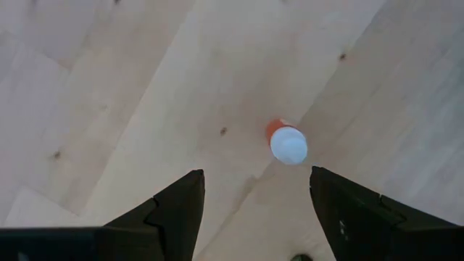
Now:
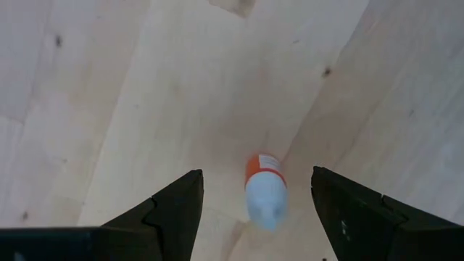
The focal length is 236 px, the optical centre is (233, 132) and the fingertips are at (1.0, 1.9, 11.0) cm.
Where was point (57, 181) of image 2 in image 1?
[94, 125]
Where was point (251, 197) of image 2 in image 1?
[274, 150]
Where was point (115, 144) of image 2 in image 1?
[154, 98]
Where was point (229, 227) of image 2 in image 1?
[243, 181]
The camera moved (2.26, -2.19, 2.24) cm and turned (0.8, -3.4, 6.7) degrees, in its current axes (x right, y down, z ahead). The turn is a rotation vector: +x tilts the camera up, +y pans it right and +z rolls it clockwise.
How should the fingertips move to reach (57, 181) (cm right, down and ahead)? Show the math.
In image 1: (94, 125)
Lens distortion: small
With the camera's turn undone = (94, 125) rotated by (-0.8, 3.4, -6.7) degrees = (113, 143)
Disparity in x = 113 - 57 = 56 px
Pixels from centre = 113 - 233 = -120 px
Depth = (focal length * move right - pixels from centre * move ahead) / disparity = (236 * 2.26 - (-120) * 2.24) / 56 = (533.36 - (-268.8)) / 56 = 802.16 / 56 = 14.3 cm
Right of the camera ~ -10.9 cm
Down from the camera ~ 3.0 cm
Offset = (right, down, depth) - fingertips = (-10.9, 3.0, 14.3) - (1.0, 1.9, 11.0) = (-11.9, 1.1, 3.3) cm
Is that point where the fingertips would close? no
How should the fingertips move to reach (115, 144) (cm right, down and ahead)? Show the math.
In image 1: (154, 98)
Lens distortion: small
With the camera's turn undone = (154, 98) rotated by (-0.8, 3.4, -6.7) degrees = (166, 110)
Disparity in x = 166 - 115 = 51 px
Pixels from centre = 166 - 233 = -67 px
Depth = (focal length * move right - pixels from centre * move ahead) / disparity = (236 * 2.26 - (-67) * 2.24) / 51 = (533.36 - (-150.08)) / 51 = 683.44 / 51 = 13.4 cm
Right of the camera = (x - centre x) * depth / focal length = (115 - 233) * 13.4 / 236 = -6.7 cm
Down from the camera = (y - centre y) * depth / focal length = (144 - 132) * 13.4 / 236 = 0.7 cm
Offset = (right, down, depth) - fingertips = (-6.7, 0.7, 13.4) - (1.0, 1.9, 11.0) = (-7.7, -1.2, 2.4) cm
Is that point where the fingertips would close? no
